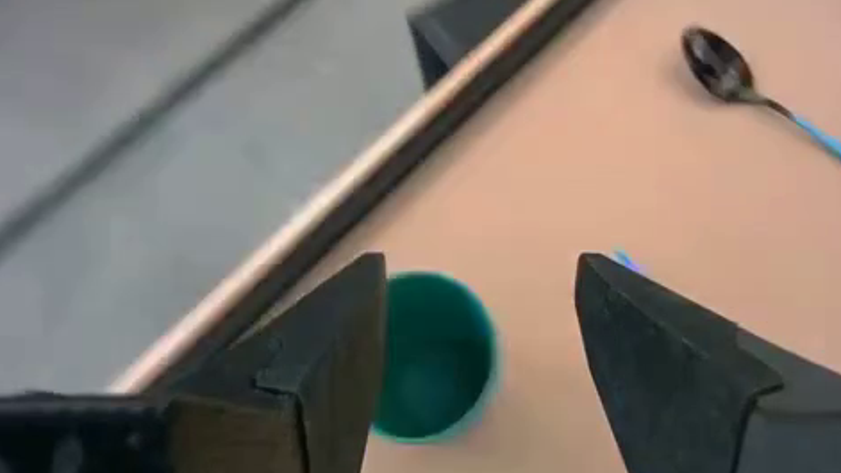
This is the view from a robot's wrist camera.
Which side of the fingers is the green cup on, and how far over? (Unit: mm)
Roughly 6 mm to the left for the green cup.
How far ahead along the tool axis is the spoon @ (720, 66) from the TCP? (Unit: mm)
320 mm ahead.
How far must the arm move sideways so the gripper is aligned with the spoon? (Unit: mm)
Around 197 mm to the right.
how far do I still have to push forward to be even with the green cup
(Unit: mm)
Approximately 194 mm.
